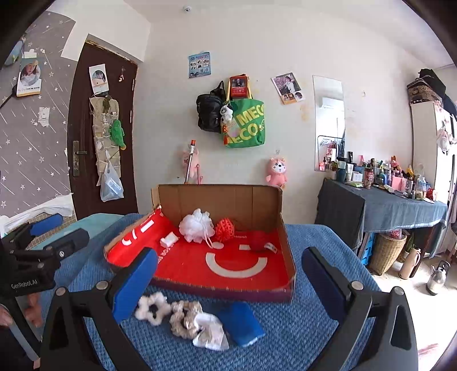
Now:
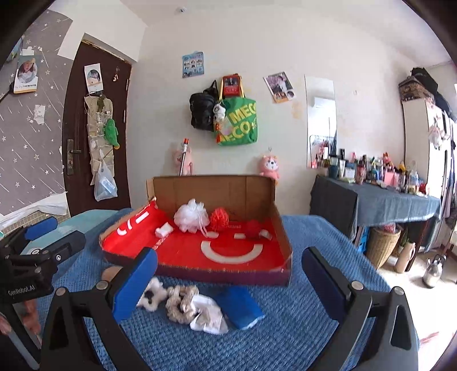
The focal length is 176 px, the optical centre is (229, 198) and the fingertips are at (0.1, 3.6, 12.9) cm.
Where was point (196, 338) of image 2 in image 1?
[198, 354]
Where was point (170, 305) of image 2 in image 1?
[174, 321]
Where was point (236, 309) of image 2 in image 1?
[238, 326]
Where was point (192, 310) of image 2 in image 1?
[195, 327]
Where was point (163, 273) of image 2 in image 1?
[167, 287]
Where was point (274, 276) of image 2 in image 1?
[277, 293]
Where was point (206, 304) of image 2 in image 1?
[209, 322]
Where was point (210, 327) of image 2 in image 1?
[212, 344]
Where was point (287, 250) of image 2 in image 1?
[291, 267]
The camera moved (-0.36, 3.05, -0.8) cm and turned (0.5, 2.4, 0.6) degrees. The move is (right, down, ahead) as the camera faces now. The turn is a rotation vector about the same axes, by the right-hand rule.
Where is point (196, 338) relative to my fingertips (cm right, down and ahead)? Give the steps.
In image 1: (198, 354)
Lens distortion: too large to triangulate
Depth ≈ 16.4 cm
Right of the camera ≈ -4.1 cm
Down from the camera ≈ 17.6 cm
Offset = (right, down, depth) - fingertips = (-4.1, 17.6, 16.4) - (0.1, 3.6, 12.9) = (-4.2, 14.0, 3.5) cm
Between the fingers? no
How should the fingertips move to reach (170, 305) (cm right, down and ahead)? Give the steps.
In image 1: (174, 321)
Lens distortion: too large to triangulate
Depth ≈ 20.0 cm
Right of the camera ≈ -8.1 cm
Down from the camera ≈ 14.8 cm
Offset = (right, down, depth) - fingertips = (-8.1, 14.8, 20.0) - (0.1, 3.6, 12.9) = (-8.2, 11.2, 7.1) cm
Between the fingers? no
